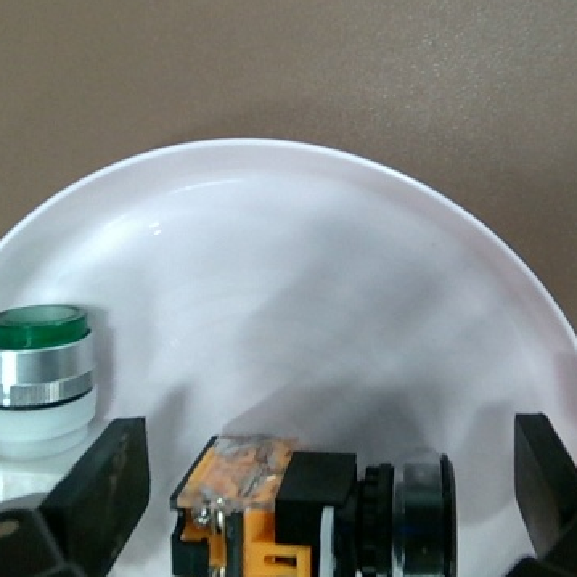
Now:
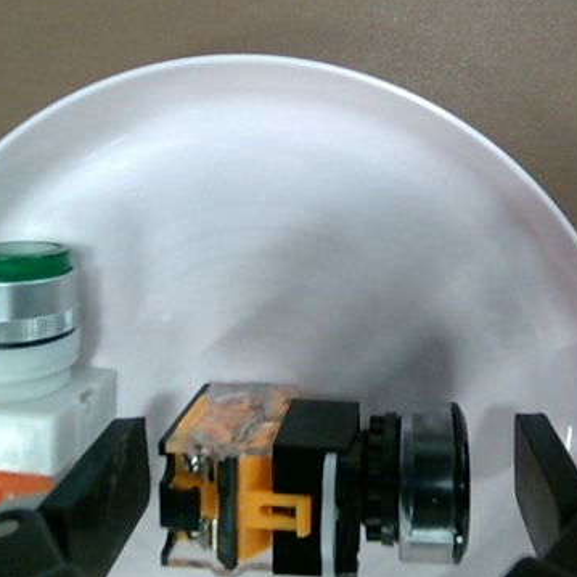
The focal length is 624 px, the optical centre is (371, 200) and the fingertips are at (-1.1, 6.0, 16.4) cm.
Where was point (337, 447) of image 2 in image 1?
[334, 501]
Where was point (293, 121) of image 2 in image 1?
[289, 194]
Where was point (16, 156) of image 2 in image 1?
[38, 230]
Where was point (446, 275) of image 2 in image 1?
[432, 330]
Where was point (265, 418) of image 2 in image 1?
[269, 471]
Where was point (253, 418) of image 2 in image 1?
[257, 471]
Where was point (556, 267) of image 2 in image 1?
[532, 318]
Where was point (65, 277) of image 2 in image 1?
[83, 341]
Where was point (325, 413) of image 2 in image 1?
[324, 466]
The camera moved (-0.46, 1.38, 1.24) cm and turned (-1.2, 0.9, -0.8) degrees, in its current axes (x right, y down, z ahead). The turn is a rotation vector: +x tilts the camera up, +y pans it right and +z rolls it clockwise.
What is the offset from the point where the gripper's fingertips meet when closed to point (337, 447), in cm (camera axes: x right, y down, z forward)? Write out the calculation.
Same point in image 1: (334, 501)
Lens distortion: small
With the camera's turn undone = (334, 501) rotated by (1.2, -0.9, 0.8) degrees = (320, 485)
Parallax in y = 485 − 447 = 38 px
Pixels from centre = 485 − 200 = 285 px
Depth = (focal length × move down − pixels from centre × move ahead) ÷ parallax = (624 × 1.38 − 285 × 1.24) ÷ 38 = (861.12 − 353.4) ÷ 38 = 507.72 ÷ 38 = 13.4 cm
Right of the camera = (x − centre x) × depth ÷ focal length = (337 − 371) × 13.4 ÷ 624 = -0.7 cm
Down from the camera = (y − centre y) × depth ÷ focal length = (447 − 200) × 13.4 ÷ 624 = 5.3 cm
From the fingertips = (right, down, depth) − fingertips = (-0.7, 5.3, 13.4) − (-1.1, 6.0, 16.4) = (0.4, -0.7, -3.0) cm
Between the fingers? maybe
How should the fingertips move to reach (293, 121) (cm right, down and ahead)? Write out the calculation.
Same point in image 1: (289, 194)
Lens distortion: small
With the camera's turn undone = (289, 194) rotated by (1.2, -0.9, 0.8) degrees = (279, 180)
Parallax in y = 180 − 121 = 59 px
Pixels from centre = 180 − 200 = -20 px
Depth = (focal length × move down − pixels from centre × move ahead) ÷ parallax = (624 × 1.38 − (-20) × 1.24) ÷ 59 = (861.12 − (-24.8)) ÷ 59 = 885.92 ÷ 59 = 15.0 cm
Right of the camera = (x − centre x) × depth ÷ focal length = (293 − 371) × 15.0 ÷ 624 = -1.9 cm
Down from the camera = (y − centre y) × depth ÷ focal length = (121 − 200) × 15.0 ÷ 624 = -1.9 cm
From the fingertips = (right, down, depth) − fingertips = (-1.9, -1.9, 15.0) − (-1.1, 6.0, 16.4) = (-0.8, -7.9, -1.4) cm
Between the fingers? no
